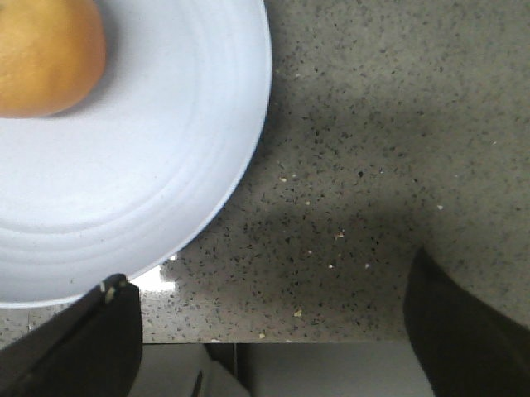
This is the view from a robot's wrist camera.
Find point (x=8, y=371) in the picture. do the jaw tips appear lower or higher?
higher

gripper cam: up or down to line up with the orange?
up

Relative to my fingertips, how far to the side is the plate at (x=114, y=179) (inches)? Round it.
left 3

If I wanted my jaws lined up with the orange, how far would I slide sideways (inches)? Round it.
left 4

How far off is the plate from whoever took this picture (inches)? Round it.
9

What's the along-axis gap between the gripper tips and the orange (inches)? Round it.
3

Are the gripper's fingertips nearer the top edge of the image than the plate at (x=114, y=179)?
no

